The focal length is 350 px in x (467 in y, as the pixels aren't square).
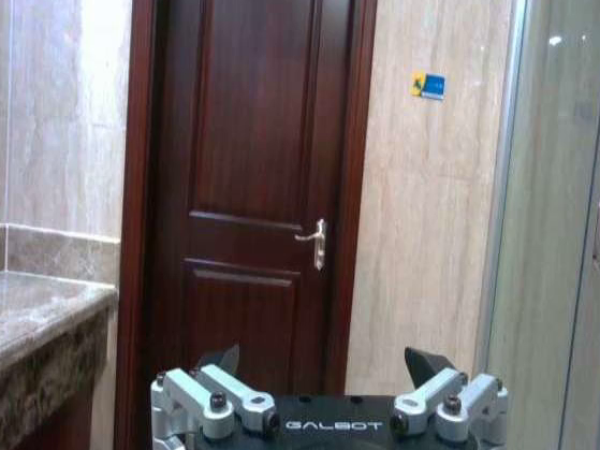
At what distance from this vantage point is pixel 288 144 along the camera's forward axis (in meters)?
1.325

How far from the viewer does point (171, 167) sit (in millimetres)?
1288

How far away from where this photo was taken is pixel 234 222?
1309 mm

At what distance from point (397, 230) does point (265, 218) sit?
1.596 ft

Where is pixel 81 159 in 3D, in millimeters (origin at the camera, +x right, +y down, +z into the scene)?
(-727, -162, 1176)

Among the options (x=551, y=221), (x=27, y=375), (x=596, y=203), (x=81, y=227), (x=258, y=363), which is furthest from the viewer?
(x=258, y=363)

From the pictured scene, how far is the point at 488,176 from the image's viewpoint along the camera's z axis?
128.8 centimetres

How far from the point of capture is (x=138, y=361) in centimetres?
121.2

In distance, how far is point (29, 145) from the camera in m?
1.162

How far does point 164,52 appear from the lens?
1.267m

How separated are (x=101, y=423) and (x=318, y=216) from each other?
92.9 centimetres

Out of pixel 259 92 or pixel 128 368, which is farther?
pixel 259 92

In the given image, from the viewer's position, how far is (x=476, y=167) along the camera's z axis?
128.4cm

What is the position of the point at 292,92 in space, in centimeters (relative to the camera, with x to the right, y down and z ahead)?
(-2.8, -37.0, 132.5)

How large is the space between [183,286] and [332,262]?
0.557 metres

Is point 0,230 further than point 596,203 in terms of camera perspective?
Yes

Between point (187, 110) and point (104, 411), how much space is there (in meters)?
0.838

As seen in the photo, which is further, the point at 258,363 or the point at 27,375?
the point at 258,363

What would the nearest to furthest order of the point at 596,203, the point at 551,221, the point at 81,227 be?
the point at 596,203 < the point at 551,221 < the point at 81,227

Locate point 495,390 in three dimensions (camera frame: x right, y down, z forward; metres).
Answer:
(0.085, 0.054, 0.148)

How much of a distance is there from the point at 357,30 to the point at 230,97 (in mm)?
491

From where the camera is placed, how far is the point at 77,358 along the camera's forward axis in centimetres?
99.4

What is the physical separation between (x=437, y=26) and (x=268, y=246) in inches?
33.59
